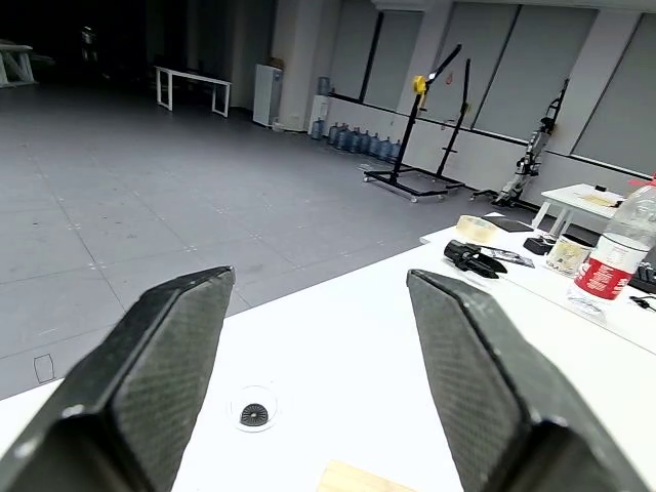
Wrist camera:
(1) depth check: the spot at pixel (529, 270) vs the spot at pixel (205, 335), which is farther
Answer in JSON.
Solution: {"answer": "spot at pixel (529, 270)"}
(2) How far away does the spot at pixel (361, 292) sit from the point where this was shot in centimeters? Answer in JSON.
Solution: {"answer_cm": 53.1}
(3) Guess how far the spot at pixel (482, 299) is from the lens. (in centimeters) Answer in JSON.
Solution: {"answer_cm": 6.9}
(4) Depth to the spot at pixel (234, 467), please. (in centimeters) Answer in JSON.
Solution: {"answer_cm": 26.6}
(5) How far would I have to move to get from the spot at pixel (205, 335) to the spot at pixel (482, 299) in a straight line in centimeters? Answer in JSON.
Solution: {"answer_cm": 6.7}
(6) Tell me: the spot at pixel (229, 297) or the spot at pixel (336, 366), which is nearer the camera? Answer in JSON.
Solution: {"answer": "spot at pixel (229, 297)"}
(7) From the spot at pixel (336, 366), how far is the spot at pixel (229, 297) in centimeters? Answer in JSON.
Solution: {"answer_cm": 31.5}
